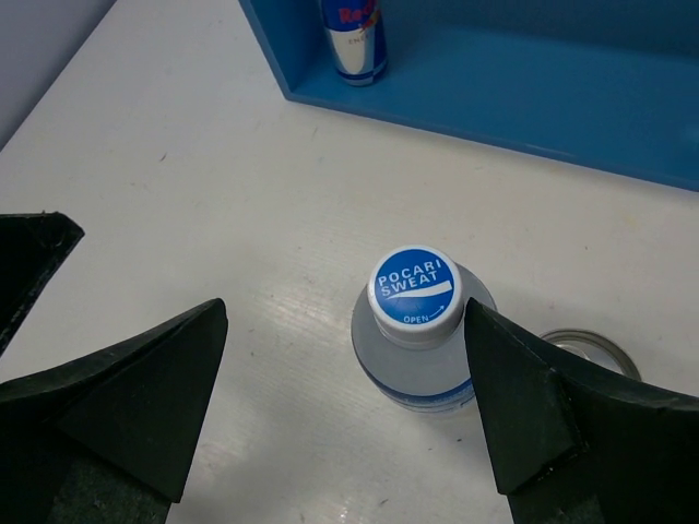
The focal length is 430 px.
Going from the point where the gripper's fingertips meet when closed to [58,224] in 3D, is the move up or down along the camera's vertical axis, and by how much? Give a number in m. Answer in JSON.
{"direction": "up", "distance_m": 0.033}

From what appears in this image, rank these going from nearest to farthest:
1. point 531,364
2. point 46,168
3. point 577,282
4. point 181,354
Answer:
point 531,364
point 181,354
point 577,282
point 46,168

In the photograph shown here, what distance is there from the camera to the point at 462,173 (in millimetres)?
375

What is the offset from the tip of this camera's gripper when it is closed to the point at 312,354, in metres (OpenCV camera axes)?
(-0.030, 0.057, 0.192)

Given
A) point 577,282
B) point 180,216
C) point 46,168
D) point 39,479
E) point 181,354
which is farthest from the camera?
point 46,168

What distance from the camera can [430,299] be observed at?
0.14 m

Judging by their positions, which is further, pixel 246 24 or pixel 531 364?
pixel 246 24

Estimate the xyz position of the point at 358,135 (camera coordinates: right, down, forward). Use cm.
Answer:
(0.1, -11.9, 41.0)

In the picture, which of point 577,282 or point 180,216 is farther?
point 180,216

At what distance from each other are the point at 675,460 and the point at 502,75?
1.331ft

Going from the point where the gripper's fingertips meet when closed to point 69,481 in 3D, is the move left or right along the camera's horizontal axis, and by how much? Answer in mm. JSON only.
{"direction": "left", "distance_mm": 43}

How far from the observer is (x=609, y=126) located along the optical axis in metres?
0.35

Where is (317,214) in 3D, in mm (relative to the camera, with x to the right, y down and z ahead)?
(-37, -41, 387)

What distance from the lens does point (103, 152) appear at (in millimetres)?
471

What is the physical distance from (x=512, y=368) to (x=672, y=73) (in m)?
0.39

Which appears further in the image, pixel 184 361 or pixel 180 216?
pixel 180 216

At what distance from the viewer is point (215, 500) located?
1.031 ft

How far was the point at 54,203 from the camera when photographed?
1.498ft

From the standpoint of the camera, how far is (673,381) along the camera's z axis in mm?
287

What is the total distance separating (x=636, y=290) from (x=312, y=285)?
0.25m

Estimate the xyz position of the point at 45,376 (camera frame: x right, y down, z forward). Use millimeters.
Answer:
(-61, 23, 82)

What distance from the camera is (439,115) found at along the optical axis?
39.1cm

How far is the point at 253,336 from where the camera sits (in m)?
0.36

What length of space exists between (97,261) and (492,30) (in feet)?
1.47

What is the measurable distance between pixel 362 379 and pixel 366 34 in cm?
28.7

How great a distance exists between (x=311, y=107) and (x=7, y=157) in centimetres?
37.3

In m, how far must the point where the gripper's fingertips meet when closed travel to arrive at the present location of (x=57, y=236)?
0.12
